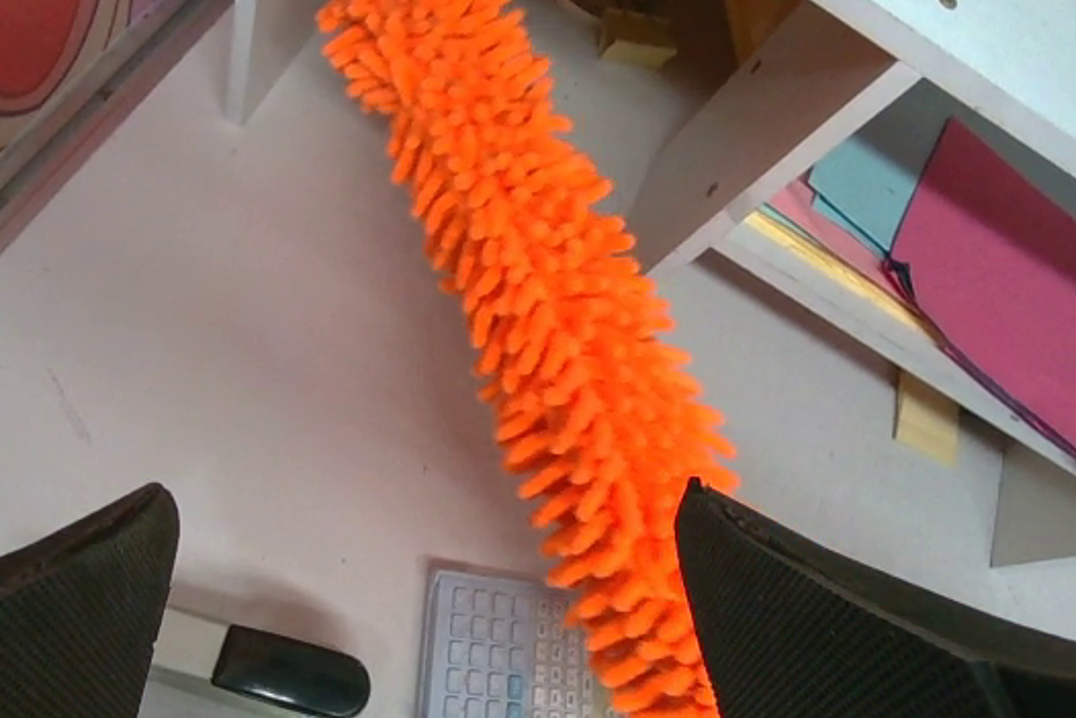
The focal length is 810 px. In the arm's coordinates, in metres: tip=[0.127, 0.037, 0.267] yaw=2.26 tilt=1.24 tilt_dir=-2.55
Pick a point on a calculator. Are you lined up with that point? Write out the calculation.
Calculator: pixel (504, 665)
Spot straight below the gripper: (264, 622)
Error right in the image ≈ 0.116 m
Error up in the image ≈ -0.018 m
Image right, in the arm's axes = (cos(yaw), sin(yaw)) = (cos(2.26), sin(2.26)) = (-0.636, 0.772)
Image up, in the arm's axes = (-sin(yaw), cos(yaw)) = (-0.772, -0.636)
Move = error right * image right + error up * image up = 0.116 * (-0.636, 0.772) + (-0.018) * (-0.772, -0.636) = (-0.060, 0.101) m
Target = tip + move = (0.127, 0.037) + (-0.060, 0.101) = (0.067, 0.138) m
Distance to move = sqrt((-0.060)^2 + 0.101^2) = 0.117 m
Lined up (within 0.02 m)? 0.117 >= 0.02, so no
